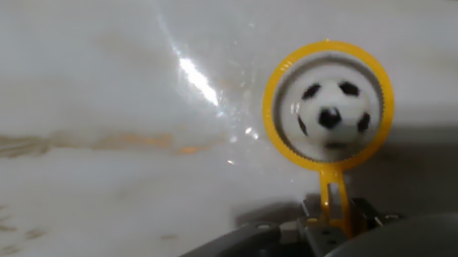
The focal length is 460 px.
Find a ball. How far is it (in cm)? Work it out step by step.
Pixel: (332, 114)
Opposite edges: (297, 114), (369, 114)
Span in the image = 369 - 297 = 72 px
Actual span ~ 3.7 cm
Depth = focal length * actual span / span in the image = 460 * 3.7 / 72 = 23.6 cm
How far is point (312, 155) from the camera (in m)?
0.240
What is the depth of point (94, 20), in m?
0.244
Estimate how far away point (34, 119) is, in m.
0.244
